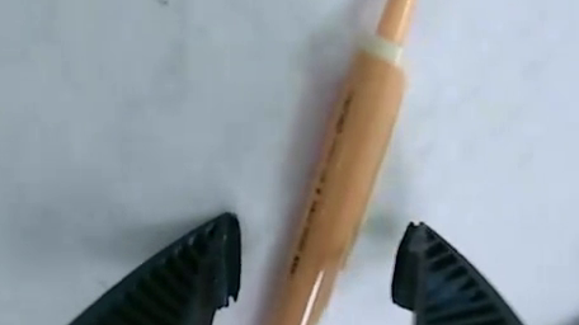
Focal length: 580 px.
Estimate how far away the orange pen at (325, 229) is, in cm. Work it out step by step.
Actual size ≈ 1.6 cm
Edges: (297, 220), (356, 240)
Size in pixels = √((356 - 297)² + (240 - 220)²) = 62 px
Depth = focal length × actual size / size in pixels = 580 × 1.6 / 62 = 15.0 cm
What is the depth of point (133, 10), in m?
0.130
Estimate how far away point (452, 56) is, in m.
0.141
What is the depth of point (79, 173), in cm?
14.3
